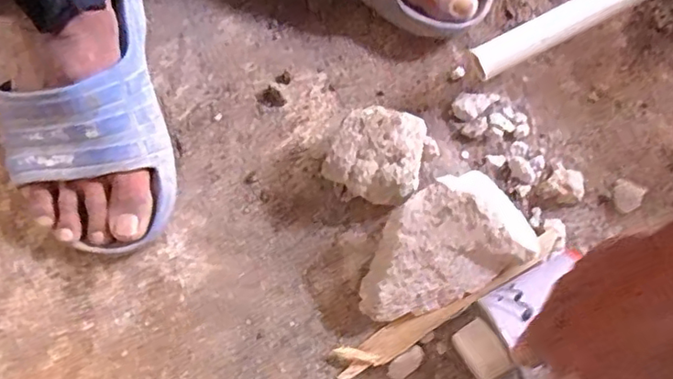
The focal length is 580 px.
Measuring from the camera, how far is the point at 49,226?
0.46 metres

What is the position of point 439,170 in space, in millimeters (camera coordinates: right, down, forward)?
(86, -15, 480)

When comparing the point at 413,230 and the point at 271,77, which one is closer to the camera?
the point at 413,230

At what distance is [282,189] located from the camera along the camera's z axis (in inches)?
19.05

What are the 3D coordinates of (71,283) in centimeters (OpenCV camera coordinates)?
(-20.7, 7.5, 46.4)

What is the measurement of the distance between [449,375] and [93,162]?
311 mm

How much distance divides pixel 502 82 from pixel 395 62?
0.305ft

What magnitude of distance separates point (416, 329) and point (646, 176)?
22.7cm

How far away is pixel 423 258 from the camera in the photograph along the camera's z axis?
1.368 feet

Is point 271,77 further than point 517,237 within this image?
Yes

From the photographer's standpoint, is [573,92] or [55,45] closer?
[55,45]

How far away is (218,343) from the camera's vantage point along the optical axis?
446 millimetres

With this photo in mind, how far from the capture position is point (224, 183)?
0.49 meters

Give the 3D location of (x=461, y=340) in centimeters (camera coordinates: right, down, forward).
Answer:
(9.0, 10.8, 40.2)

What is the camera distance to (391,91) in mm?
504

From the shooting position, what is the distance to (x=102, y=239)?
457mm

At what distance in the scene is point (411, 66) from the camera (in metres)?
0.51

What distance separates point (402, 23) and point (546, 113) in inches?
5.61

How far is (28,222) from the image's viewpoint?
0.48 m

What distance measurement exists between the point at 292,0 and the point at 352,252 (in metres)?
0.23

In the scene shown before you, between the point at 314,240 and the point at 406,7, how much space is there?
20.6 cm
